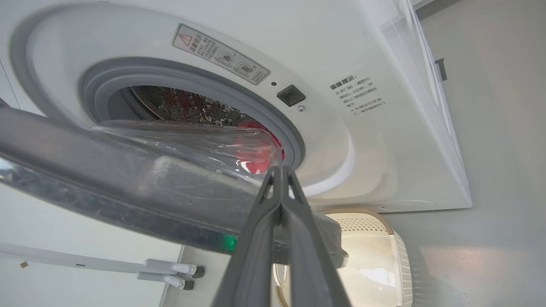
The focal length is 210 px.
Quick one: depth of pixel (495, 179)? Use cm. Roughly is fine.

38 centimetres or so.

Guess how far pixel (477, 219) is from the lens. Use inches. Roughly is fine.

14 inches.

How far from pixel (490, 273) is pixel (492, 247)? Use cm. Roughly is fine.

It comes to 4 centimetres.

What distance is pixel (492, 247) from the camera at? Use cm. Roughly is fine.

34 centimetres from the camera.

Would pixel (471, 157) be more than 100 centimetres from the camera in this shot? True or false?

False.

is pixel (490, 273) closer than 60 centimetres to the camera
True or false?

True.

